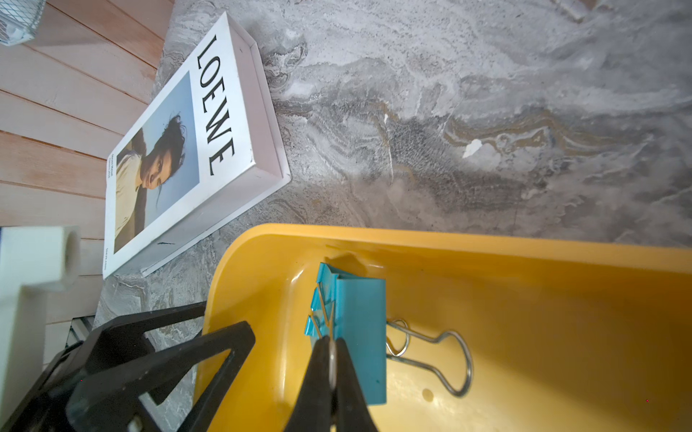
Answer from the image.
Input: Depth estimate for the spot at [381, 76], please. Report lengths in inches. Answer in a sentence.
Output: From the viewpoint of this photo, the spot at [381, 76] is 7.3 inches away.
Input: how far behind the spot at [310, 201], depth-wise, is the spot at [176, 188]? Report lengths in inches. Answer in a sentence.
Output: Depth-wise, the spot at [176, 188] exceeds the spot at [310, 201] by 1.3 inches.
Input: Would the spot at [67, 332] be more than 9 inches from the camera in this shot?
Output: yes
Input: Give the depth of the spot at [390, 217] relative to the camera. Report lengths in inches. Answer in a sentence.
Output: The range from the camera to the spot at [390, 217] is 6.6 inches.
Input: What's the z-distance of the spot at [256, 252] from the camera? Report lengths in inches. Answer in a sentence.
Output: From where the picture was taken, the spot at [256, 252] is about 6.1 inches away.
